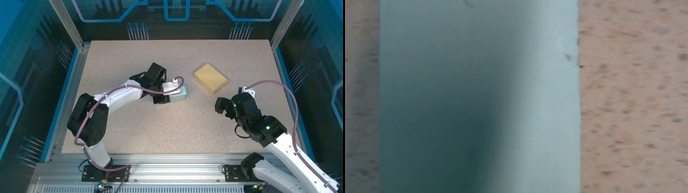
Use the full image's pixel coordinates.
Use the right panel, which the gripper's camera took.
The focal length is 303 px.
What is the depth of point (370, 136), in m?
0.194
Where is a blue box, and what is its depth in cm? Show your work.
Position in the image: (477, 84)
Edges: (381, 99), (579, 99)
Size in the image = 579 - 381 = 198 px
True size ~ 3.9 cm
Depth = focal length * true size / size in the image = 303 * 3.9 / 198 = 6.0 cm
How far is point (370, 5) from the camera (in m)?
0.195
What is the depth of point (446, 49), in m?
0.058
